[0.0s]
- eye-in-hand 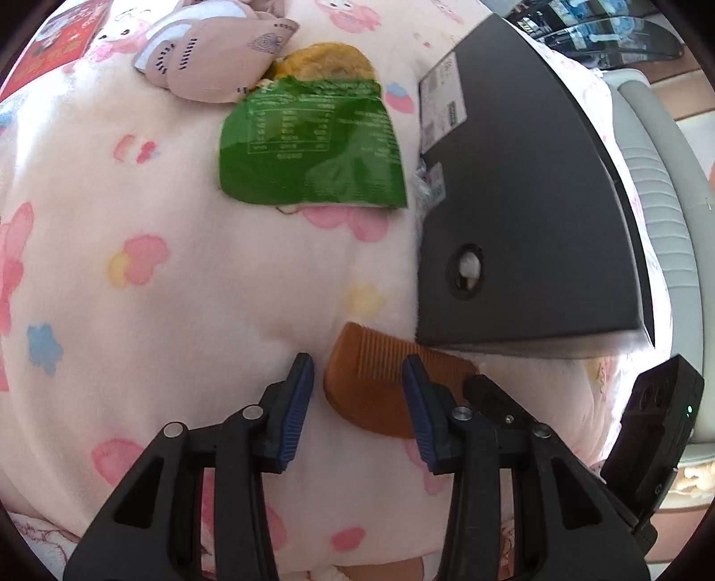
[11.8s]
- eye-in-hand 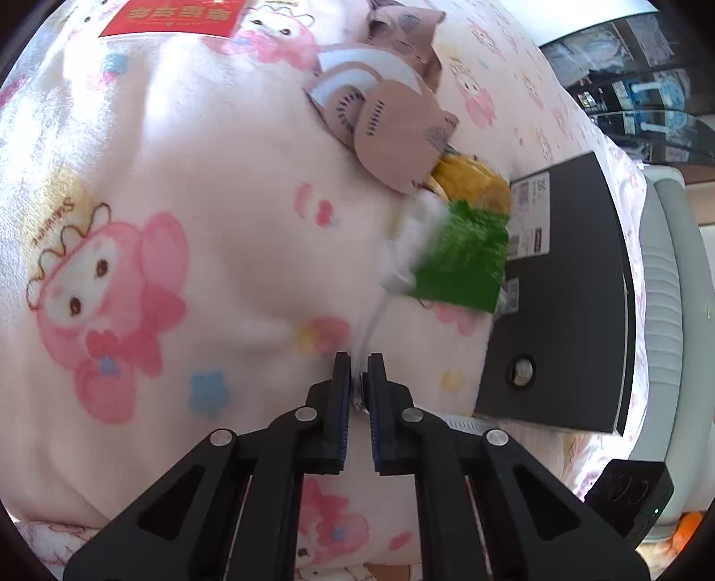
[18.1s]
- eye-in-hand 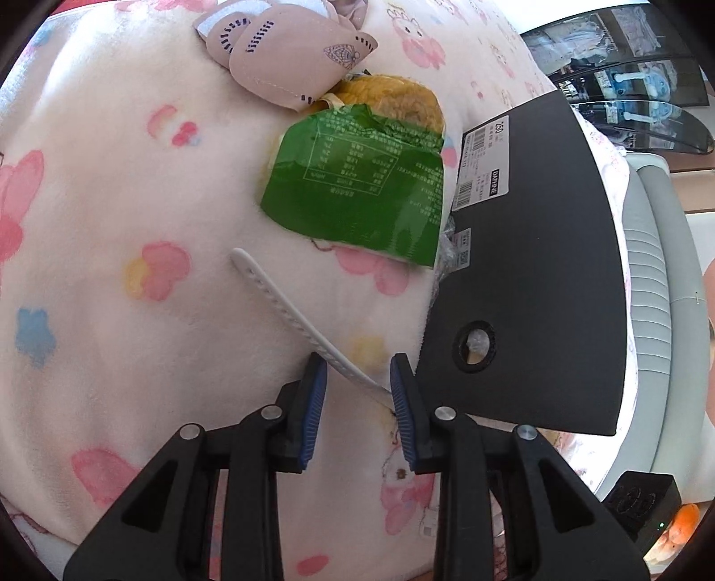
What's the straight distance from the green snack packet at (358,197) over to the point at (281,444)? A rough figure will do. approx. 9 centimetres
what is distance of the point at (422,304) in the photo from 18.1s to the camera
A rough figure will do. approx. 15 centimetres
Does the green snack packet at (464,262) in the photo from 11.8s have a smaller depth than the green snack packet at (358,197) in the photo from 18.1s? nope
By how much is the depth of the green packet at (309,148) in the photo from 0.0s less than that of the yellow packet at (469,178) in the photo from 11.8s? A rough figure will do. 3 centimetres
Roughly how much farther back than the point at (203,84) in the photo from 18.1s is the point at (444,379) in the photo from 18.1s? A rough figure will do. approx. 5 centimetres
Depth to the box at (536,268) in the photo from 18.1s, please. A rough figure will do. approx. 11 centimetres
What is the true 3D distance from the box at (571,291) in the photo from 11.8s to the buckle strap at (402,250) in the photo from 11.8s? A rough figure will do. approx. 13 centimetres
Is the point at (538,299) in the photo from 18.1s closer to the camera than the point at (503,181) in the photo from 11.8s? yep
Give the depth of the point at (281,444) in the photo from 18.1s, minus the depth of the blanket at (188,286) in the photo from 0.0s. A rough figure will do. -2 centimetres
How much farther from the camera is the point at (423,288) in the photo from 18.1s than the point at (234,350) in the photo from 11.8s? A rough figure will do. 6 centimetres
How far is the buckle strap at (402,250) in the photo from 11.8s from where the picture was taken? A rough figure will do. approx. 14 centimetres
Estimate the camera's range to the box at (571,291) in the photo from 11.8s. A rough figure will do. approx. 15 centimetres
